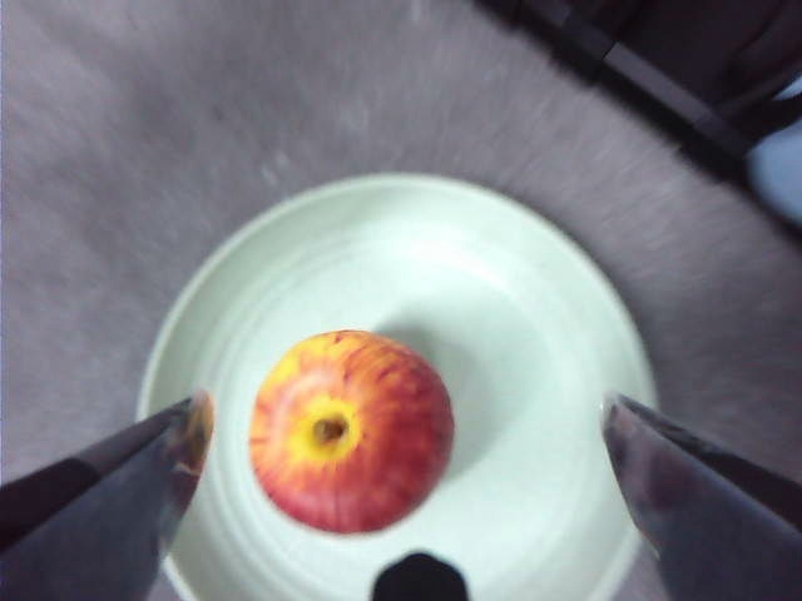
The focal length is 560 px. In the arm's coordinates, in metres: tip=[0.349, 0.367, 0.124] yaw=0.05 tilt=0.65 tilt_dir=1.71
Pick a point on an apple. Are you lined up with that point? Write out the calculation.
Apple: pixel (352, 430)
Where the gripper would land, going straight down: (417, 418)
Gap right in the image ≈ -0.019 m
Gap up in the image ≈ -0.003 m
Image right, in the arm's axes = (cos(yaw), sin(yaw)) = (cos(0.05), sin(0.05)) = (0.999, 0.050)
Image up, in the arm's axes = (-sin(yaw), cos(yaw)) = (-0.050, 0.999)
Move = gap right · image right + gap up · image up = -0.019 · (0.999, 0.050) + (-0.003) · (-0.050, 0.999) = (-0.019, -0.004) m
New position = tip + move = (0.349, 0.367) + (-0.019, -0.004) = (0.330, 0.363) m
Distance to move = √((-0.019)² + (-0.004)²) = 0.019 m
Lined up (within 0.02 m)? 0.019 < 0.02, so yes
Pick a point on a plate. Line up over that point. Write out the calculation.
Plate: pixel (526, 314)
Where the gripper would land, going straight down: (417, 418)
Gap right in the image ≈ 0.042 m
Gap up in the image ≈ 0.048 m
Image right, in the arm's axes = (cos(yaw), sin(yaw)) = (cos(0.05), sin(0.05)) = (0.999, 0.050)
Image up, in the arm's axes = (-sin(yaw), cos(yaw)) = (-0.050, 0.999)
Move = gap right · image right + gap up · image up = 0.042 · (0.999, 0.050) + 0.048 · (-0.050, 0.999) = (0.040, 0.050) m
New position = tip + move = (0.349, 0.367) + (0.040, 0.050) = (0.389, 0.417) m
Distance to move = √(0.040² + 0.050²) = 0.064 m
Lined up to begin with (within 0.02 m)? 0.064 ≥ 0.02, so no
